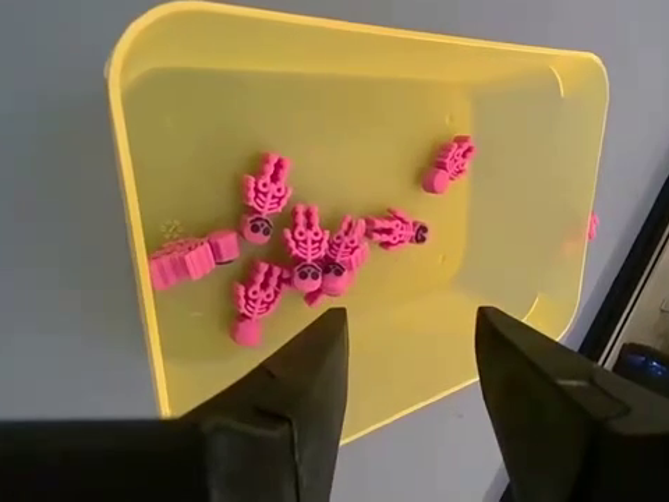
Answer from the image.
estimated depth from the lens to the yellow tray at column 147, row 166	15.6 centimeters
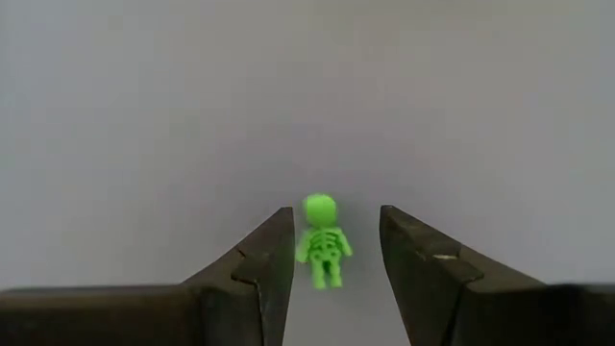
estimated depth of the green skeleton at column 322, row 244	11.7 centimeters
